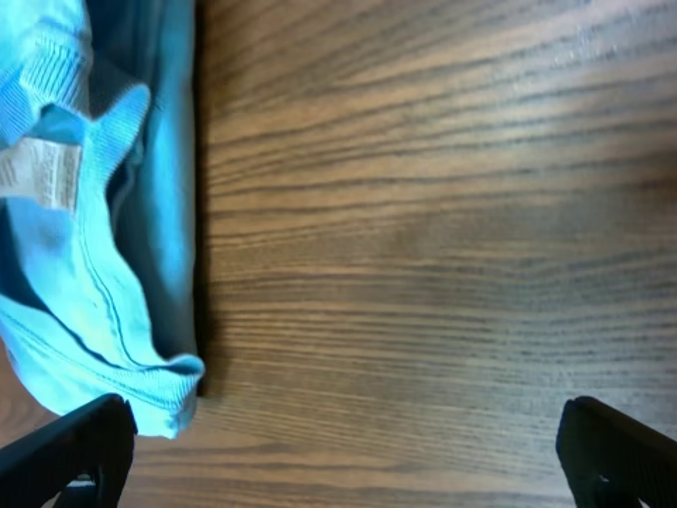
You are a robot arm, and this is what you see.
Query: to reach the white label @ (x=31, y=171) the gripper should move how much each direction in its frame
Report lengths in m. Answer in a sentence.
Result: The end effector reaches the white label @ (x=31, y=171) with its fingertips after moving 0.129 m left, 0.024 m up and 0.109 m forward.
